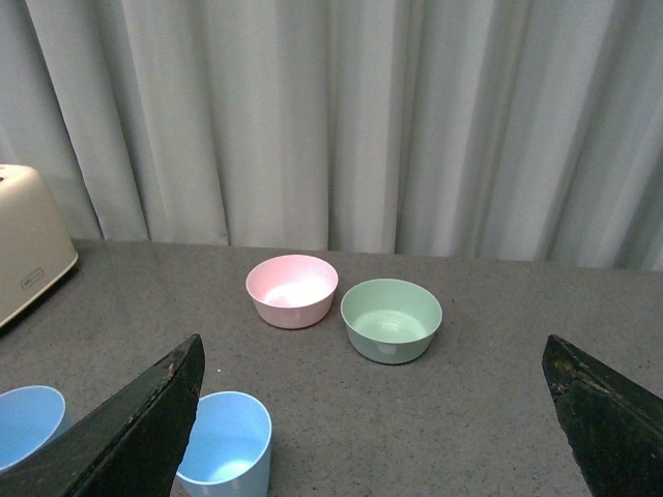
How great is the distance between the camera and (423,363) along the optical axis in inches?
18.49

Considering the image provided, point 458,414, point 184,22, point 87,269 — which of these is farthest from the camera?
point 87,269

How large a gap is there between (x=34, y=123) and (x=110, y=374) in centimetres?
40.8

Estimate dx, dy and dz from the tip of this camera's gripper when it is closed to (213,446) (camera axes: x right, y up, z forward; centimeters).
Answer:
(-10.9, -14.3, 25.0)

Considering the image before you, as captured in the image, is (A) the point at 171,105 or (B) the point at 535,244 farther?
(B) the point at 535,244

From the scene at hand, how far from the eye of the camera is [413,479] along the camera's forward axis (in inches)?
13.90

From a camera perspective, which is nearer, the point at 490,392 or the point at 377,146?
the point at 490,392

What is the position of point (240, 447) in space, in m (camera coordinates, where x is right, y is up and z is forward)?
(-0.080, -0.170, 0.359)

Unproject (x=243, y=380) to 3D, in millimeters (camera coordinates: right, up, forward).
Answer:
(-96, -139, 450)

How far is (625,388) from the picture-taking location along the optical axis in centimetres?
7.8

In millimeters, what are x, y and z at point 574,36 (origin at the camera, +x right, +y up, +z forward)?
(308, 276, 519)

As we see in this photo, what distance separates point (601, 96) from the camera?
0.57 meters

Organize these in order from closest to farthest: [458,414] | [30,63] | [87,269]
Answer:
[458,414]
[30,63]
[87,269]

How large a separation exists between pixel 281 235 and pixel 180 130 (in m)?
0.22

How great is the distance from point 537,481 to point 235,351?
13.04 inches

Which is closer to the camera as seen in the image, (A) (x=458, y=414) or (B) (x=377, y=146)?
(A) (x=458, y=414)

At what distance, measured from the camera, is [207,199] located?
668 mm

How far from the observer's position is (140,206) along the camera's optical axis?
0.69 m

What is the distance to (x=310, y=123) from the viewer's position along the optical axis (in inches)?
23.19

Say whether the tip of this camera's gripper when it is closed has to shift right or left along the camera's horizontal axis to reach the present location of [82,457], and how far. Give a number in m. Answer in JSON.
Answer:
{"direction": "left", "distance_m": 0.046}

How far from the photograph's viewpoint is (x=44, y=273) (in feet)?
1.86

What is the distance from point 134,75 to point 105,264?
29.4cm

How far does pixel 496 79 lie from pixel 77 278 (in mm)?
680

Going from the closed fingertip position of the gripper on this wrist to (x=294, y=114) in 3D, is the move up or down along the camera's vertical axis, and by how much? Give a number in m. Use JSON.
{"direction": "up", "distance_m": 0.217}

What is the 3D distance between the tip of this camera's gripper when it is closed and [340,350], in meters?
0.40

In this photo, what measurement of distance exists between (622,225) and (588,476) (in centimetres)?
67.8

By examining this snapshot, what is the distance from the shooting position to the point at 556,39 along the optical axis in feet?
1.75
